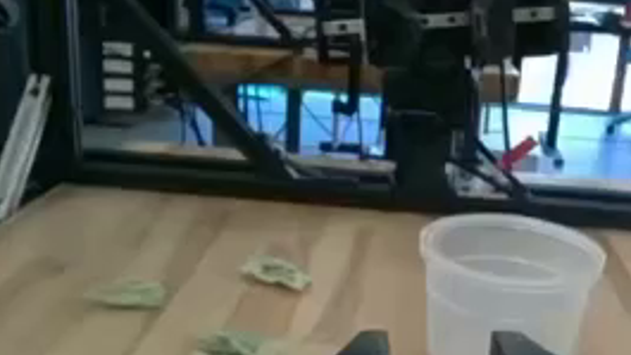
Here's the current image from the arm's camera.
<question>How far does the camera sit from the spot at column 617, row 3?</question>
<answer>432.8 cm</answer>
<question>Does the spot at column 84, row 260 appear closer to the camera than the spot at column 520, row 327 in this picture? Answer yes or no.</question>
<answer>no</answer>
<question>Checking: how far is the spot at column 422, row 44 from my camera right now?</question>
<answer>58.9 cm</answer>
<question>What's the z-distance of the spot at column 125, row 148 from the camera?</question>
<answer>85.2 cm</answer>
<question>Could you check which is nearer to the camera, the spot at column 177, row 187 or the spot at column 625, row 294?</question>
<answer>the spot at column 625, row 294</answer>
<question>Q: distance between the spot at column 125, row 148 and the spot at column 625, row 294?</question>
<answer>53.1 cm</answer>
